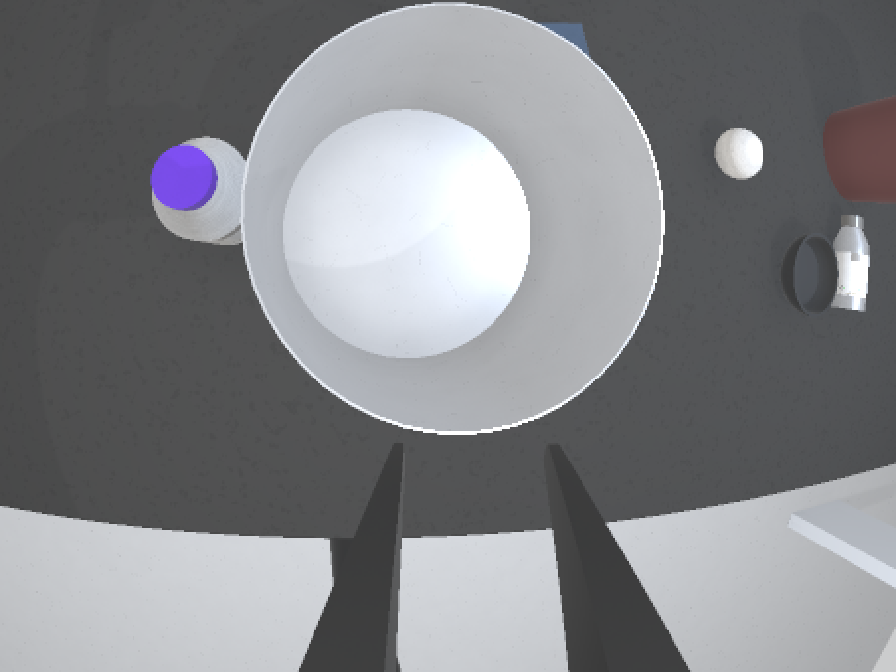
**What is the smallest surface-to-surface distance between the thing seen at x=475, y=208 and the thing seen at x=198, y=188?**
0.8 cm

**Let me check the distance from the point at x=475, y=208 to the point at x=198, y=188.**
21.2 cm

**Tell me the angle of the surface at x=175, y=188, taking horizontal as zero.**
0 degrees

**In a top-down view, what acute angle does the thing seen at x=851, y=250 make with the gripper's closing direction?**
88 degrees

